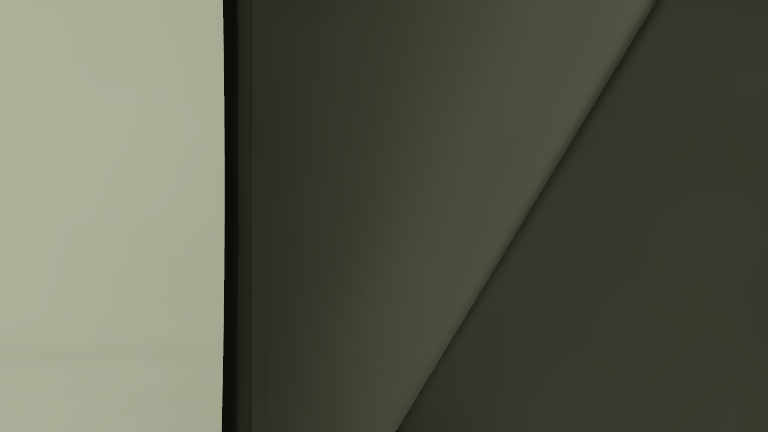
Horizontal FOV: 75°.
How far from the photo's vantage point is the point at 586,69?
0.227 meters

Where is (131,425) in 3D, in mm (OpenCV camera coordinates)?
(-221, 184, 442)

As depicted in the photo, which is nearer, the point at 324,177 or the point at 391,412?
the point at 324,177

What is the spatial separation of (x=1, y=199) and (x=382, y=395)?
0.359 meters

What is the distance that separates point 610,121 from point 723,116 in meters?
0.058

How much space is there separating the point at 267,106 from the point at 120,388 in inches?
11.44

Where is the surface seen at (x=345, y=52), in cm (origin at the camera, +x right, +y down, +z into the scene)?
(-1.5, -6.5, 20.0)

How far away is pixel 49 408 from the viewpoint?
15.41 inches

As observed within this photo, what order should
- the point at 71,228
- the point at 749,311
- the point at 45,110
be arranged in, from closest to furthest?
the point at 749,311
the point at 45,110
the point at 71,228

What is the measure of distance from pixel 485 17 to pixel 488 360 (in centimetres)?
23.7

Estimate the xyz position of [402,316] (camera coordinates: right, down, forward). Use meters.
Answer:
(0.014, 0.074, 0.373)

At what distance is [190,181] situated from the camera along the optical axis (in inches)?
9.37

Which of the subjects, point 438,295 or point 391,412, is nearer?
point 438,295

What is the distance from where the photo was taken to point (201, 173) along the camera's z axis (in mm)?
235

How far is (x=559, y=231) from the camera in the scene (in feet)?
0.887

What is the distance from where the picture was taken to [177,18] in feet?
0.587

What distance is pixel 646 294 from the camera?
0.690ft

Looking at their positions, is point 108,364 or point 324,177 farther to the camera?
point 108,364

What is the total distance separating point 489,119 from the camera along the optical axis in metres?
0.240

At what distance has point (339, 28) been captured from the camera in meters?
0.192

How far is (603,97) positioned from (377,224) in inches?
5.21

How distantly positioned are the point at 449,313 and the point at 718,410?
0.215m

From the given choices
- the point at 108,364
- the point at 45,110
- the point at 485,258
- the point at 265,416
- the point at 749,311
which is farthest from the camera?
the point at 265,416
